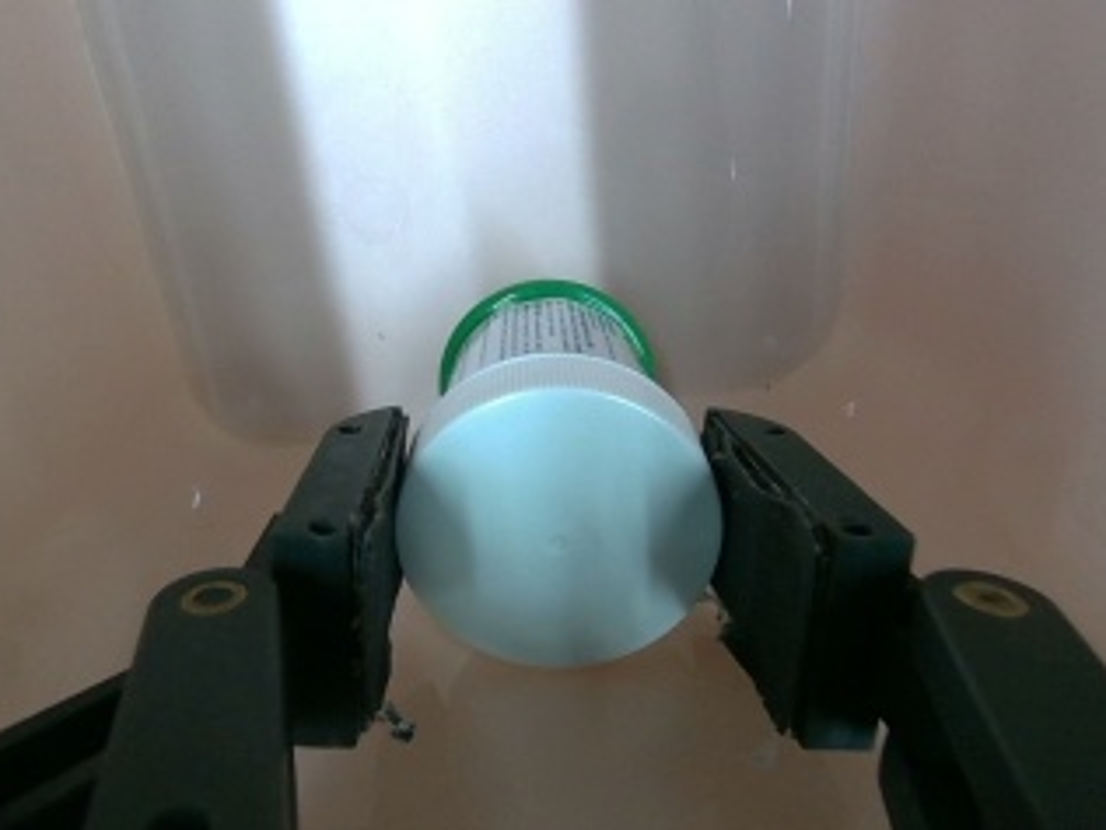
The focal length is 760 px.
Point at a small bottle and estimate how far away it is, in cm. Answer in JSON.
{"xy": [558, 541], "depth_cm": 7.8}
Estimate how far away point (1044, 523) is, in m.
0.192
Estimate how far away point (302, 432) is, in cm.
17.5
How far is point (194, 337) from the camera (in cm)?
16.6
